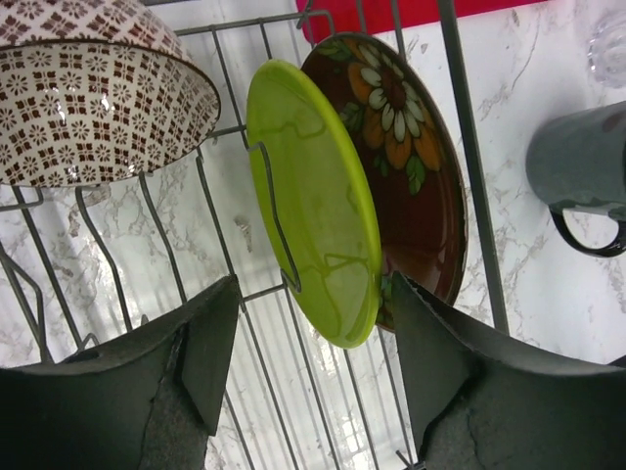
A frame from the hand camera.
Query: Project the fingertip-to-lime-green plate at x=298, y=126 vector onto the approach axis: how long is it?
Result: 6.4 centimeters
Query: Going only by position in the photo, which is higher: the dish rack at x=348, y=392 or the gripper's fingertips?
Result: the gripper's fingertips
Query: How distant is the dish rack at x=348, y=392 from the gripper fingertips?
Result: 20.3 centimeters
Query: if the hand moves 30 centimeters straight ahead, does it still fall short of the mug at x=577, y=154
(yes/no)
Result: no
